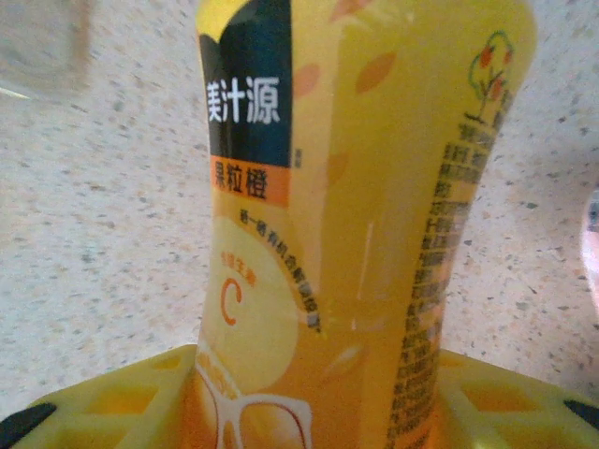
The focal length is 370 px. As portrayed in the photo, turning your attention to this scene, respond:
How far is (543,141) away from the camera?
0.134 m

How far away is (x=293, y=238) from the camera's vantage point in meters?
0.048

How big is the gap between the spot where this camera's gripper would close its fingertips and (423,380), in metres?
0.040

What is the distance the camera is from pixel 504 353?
145 mm

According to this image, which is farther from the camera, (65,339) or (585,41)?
(65,339)

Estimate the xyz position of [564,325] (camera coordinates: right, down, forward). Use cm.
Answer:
(10.1, 3.7, 13.9)

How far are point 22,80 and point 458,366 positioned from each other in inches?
8.33

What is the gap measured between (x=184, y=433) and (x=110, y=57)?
0.160 metres

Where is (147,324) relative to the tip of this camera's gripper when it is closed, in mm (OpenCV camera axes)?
(-74, 11, 80)

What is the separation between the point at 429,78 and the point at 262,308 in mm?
37

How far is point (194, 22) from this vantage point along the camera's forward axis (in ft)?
0.500

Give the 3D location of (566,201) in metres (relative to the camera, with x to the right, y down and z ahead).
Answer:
(0.098, -0.010, 0.134)

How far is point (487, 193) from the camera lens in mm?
139

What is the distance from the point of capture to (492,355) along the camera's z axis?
146 mm

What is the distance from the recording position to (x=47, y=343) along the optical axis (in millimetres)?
185

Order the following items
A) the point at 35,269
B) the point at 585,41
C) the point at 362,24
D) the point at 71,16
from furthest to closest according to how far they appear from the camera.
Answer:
the point at 35,269 > the point at 71,16 > the point at 585,41 > the point at 362,24

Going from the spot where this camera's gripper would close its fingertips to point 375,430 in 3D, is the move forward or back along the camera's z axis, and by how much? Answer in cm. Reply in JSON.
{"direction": "back", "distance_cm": 4.0}

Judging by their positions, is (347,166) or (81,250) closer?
(347,166)

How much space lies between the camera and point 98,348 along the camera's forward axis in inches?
7.07

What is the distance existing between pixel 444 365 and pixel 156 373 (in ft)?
0.197

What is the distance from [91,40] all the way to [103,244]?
92 millimetres

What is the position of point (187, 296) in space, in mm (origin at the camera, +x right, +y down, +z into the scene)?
(-52, 31, 167)

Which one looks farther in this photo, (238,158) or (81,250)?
(81,250)

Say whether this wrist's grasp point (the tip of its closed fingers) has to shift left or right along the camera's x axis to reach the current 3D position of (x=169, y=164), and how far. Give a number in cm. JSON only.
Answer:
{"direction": "left", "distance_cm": 5.9}

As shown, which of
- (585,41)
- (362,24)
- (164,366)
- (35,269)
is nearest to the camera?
(362,24)

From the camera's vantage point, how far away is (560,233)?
0.136 m
